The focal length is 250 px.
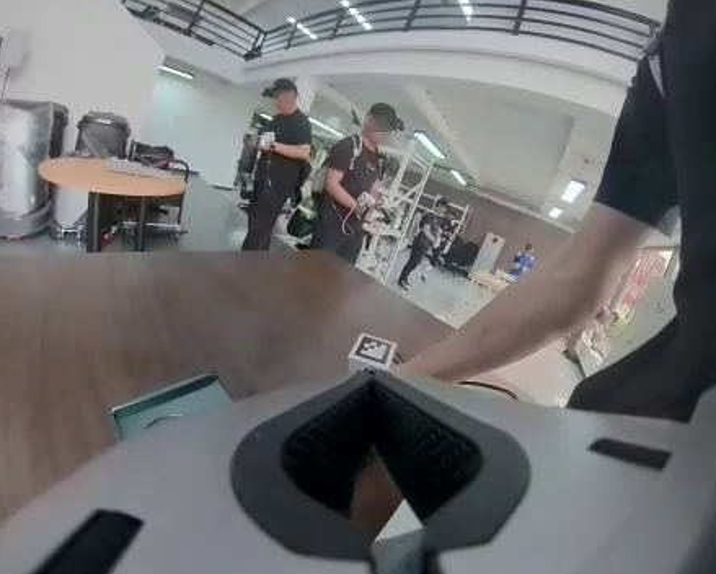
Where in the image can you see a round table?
[110, 176]

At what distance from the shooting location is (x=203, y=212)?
2.862m

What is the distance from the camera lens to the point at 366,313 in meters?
0.743

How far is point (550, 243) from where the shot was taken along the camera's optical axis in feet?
15.729

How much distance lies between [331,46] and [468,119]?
84.61 inches

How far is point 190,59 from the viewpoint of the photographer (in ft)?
8.944

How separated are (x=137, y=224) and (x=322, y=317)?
163.0 cm

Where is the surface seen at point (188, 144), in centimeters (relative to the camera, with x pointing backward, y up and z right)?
(-418.2, 296.8, -373.5)

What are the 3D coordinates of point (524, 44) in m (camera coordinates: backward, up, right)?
(-1.118, 1.824, 1.303)

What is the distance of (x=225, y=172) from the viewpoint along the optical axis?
5.069 meters

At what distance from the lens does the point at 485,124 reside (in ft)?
9.196

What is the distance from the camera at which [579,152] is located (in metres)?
2.059

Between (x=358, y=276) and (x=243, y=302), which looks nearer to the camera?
(x=243, y=302)

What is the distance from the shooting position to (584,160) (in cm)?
215.7

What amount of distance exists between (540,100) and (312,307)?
2220mm

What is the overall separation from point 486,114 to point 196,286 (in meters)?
3.660

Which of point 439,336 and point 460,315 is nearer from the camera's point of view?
point 439,336

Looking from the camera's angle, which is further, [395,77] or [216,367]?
[395,77]
